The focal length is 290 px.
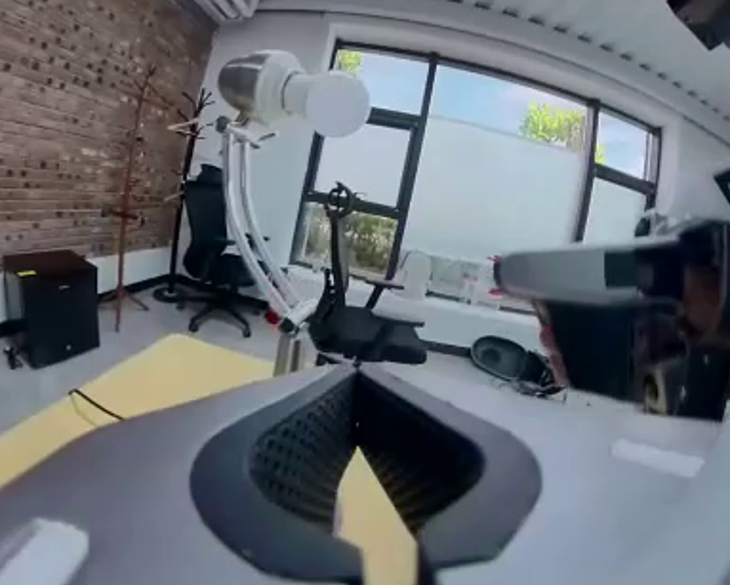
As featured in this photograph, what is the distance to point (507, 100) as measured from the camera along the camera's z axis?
2.177 meters

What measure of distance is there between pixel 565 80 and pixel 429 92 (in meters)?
1.350

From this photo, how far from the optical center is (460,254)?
2.576m

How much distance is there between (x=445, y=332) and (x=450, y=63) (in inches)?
98.84

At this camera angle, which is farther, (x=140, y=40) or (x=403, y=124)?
(x=403, y=124)

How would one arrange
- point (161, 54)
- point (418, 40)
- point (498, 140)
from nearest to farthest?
point (161, 54)
point (418, 40)
point (498, 140)

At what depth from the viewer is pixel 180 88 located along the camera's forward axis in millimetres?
1788

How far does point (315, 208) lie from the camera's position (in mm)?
2620

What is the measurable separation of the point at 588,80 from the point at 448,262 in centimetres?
218.3

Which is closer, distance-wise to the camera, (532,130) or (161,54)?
(161,54)

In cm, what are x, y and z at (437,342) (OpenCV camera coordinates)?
(63.0, 44.5, 253.3)

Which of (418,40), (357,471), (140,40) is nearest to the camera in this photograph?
(357,471)

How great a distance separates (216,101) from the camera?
2.042 m

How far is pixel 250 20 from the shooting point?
182.7 centimetres

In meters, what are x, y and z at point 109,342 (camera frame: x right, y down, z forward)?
(-1.562, 0.388, 1.457)

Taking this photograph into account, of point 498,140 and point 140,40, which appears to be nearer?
point 140,40

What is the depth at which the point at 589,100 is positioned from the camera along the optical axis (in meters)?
2.062

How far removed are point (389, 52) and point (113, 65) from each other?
2.342m

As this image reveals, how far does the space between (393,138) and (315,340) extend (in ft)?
6.363

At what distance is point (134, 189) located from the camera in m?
1.778

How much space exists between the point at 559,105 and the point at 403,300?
8.147 ft

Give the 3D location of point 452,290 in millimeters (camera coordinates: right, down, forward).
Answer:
(818, -3, 2660)

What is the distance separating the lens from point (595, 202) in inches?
93.20
